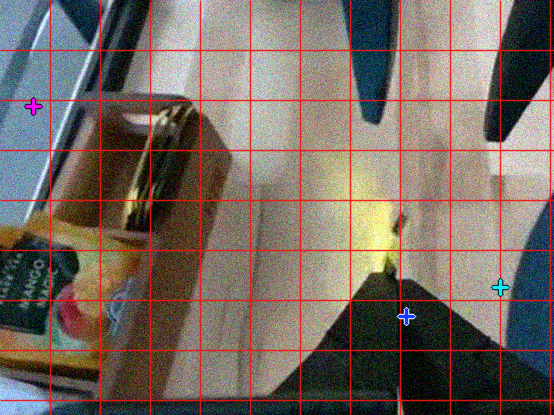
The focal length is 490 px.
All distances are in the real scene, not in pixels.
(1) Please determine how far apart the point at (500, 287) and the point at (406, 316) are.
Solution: 19.7 cm.
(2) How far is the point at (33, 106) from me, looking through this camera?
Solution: 173.6 cm.
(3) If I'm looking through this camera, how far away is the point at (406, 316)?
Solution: 8.3 cm.
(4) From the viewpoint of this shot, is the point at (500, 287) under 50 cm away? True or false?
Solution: True.
